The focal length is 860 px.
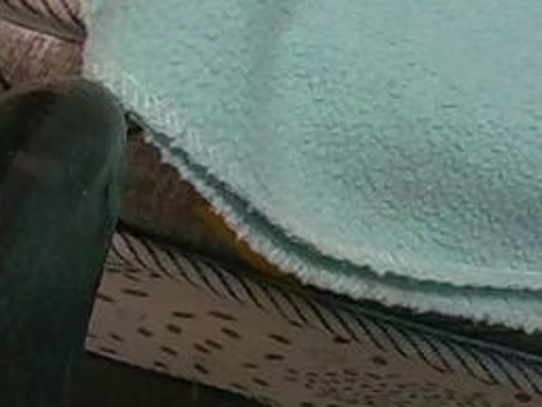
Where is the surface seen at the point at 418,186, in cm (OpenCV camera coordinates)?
(3.0, -0.3, 17.0)

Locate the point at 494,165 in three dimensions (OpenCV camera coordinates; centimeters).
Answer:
(4.6, -0.8, 17.1)

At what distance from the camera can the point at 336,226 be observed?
0.551 feet

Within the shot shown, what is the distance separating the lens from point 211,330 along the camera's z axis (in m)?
0.24

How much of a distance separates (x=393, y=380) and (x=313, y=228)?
9.2 centimetres

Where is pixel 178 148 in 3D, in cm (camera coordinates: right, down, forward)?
(-1.7, -1.0, 15.8)

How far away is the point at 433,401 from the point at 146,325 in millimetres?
85

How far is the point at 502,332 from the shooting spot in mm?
200

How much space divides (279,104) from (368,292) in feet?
0.14

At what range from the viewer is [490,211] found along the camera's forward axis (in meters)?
0.17

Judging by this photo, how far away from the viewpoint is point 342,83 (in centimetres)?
16.9

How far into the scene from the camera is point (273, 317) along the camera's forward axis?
0.724 feet

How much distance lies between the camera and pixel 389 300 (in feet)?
0.57

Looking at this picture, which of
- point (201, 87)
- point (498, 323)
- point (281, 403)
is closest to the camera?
point (201, 87)

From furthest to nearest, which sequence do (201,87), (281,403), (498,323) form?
(281,403)
(498,323)
(201,87)

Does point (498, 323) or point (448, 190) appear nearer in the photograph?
point (448, 190)

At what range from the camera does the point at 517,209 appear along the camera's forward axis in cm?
17.3

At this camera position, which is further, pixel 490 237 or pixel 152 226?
pixel 152 226

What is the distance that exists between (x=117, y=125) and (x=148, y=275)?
12.4 cm

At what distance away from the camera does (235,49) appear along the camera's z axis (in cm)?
16.5

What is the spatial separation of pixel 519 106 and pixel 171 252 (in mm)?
87

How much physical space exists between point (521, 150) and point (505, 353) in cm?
6.1
